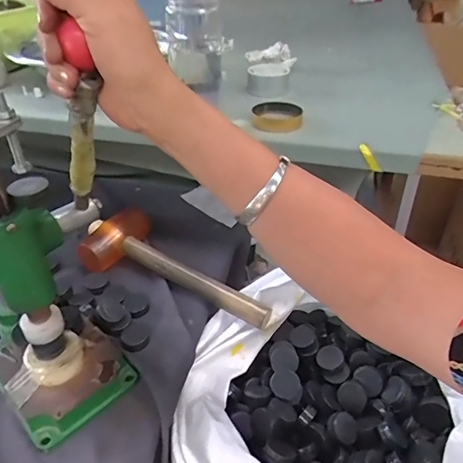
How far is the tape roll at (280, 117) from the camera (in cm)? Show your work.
Edges: (252, 117), (302, 117)
True size ≈ 7.0 cm
Apparent size = 302 − 252 = 50 px
Focal length ≈ 430 px
Depth = focal length × true size ÷ apparent size = 430 × 7.0 ÷ 50 = 60.2 cm
